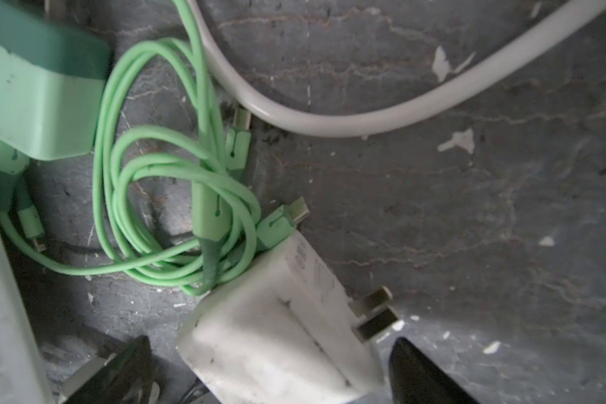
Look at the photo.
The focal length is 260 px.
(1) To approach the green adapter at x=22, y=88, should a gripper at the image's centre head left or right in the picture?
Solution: left
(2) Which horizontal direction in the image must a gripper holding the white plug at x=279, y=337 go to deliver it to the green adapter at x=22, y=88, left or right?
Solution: left
